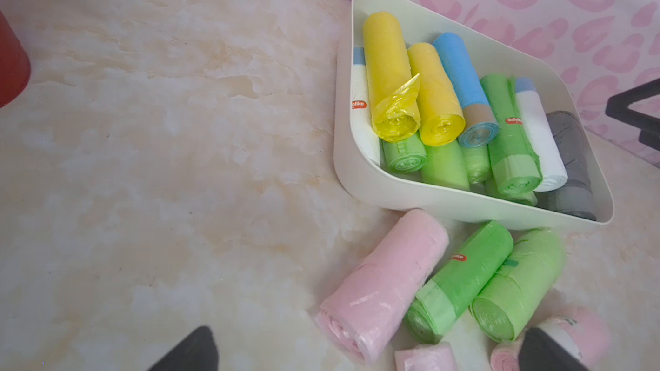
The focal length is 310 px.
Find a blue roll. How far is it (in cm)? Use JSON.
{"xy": [481, 129], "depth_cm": 34.7}
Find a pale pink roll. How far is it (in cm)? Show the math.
Location: (360, 315)
Edges: (360, 263), (412, 300)
Size in pixels = sqrt((412 - 360)^2 + (300 - 263)^2) = 64 px
Real size ≈ 5.2 cm
Depth = focal length * real size / size in pixels = 310 * 5.2 / 64 = 25.2 cm
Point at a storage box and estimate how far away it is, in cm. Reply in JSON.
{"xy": [397, 194], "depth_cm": 29.4}
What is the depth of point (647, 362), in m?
0.40
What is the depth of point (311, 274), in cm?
27.9
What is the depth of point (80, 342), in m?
0.20
